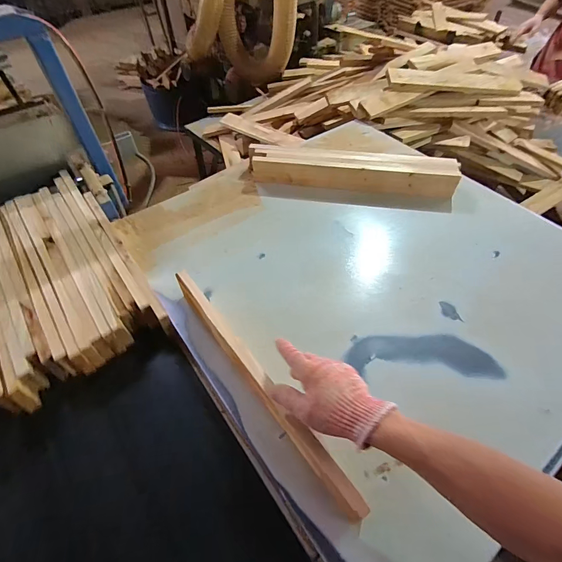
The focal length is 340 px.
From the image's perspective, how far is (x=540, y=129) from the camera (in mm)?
1585

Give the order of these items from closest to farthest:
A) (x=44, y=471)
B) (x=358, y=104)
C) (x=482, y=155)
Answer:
(x=44, y=471), (x=358, y=104), (x=482, y=155)

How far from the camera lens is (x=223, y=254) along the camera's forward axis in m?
0.75

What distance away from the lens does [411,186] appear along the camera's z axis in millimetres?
850

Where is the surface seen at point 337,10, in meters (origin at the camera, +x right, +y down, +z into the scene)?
(0.363, -1.735, 2.124)

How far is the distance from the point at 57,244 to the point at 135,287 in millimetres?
228

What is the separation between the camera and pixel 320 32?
206.7 centimetres

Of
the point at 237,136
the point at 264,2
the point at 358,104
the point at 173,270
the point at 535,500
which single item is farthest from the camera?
the point at 264,2

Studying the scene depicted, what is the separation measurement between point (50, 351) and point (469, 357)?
2.324 feet

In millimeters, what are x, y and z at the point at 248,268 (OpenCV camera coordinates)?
(-72, -29, 744)

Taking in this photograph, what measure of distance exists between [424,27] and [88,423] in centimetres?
288.5

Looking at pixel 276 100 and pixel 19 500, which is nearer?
pixel 19 500

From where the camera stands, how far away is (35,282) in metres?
0.64

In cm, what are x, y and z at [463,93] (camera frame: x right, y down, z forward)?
(65.6, -67.4, 119.8)

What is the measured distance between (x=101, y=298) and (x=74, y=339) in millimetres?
85

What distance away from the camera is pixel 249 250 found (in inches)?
29.85

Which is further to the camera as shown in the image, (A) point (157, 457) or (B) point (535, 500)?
(A) point (157, 457)

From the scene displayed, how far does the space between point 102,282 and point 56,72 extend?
0.52 meters

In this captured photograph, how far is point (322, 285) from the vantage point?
736 mm

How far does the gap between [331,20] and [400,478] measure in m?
2.49

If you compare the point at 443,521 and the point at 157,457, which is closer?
the point at 443,521

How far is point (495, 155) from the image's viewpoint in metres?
1.29

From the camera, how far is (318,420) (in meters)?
0.41
